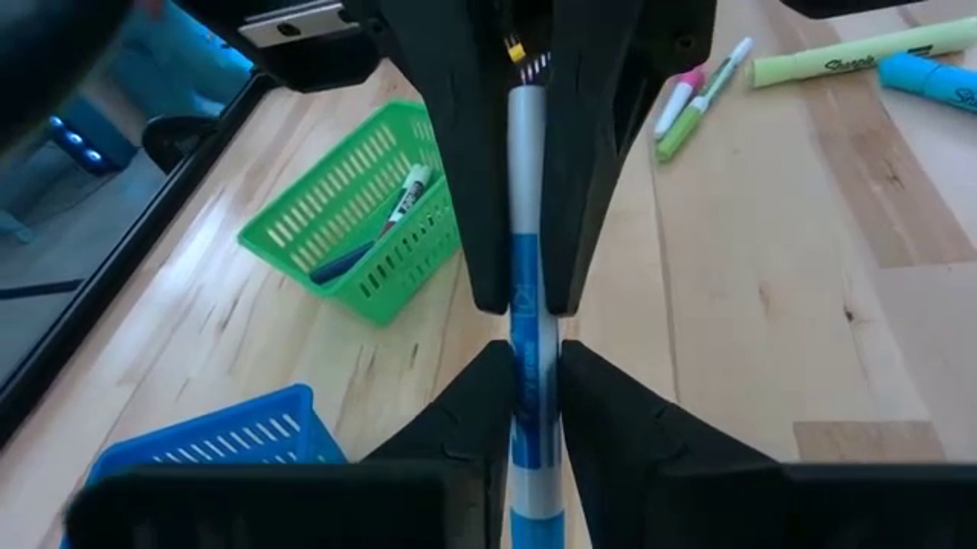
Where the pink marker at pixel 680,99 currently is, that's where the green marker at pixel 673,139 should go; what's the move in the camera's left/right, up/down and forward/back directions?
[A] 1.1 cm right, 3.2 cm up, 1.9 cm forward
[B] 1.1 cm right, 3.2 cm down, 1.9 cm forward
A
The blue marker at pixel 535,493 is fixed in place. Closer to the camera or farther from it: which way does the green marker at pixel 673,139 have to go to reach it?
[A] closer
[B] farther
A
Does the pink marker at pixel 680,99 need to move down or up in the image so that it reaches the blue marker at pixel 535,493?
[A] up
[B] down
B
